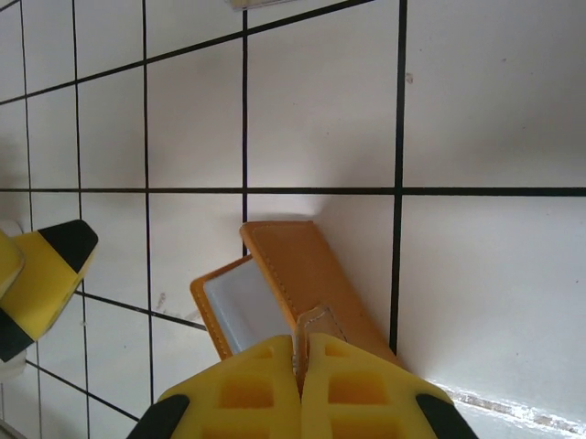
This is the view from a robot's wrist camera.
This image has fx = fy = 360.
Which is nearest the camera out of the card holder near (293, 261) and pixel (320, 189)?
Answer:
The card holder near (293, 261)
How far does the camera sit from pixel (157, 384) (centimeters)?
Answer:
Around 29.6 cm
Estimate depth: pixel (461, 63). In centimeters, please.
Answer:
Around 16.5 cm
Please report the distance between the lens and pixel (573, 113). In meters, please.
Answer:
Around 0.145 m
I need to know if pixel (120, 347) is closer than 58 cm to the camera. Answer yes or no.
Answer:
Yes
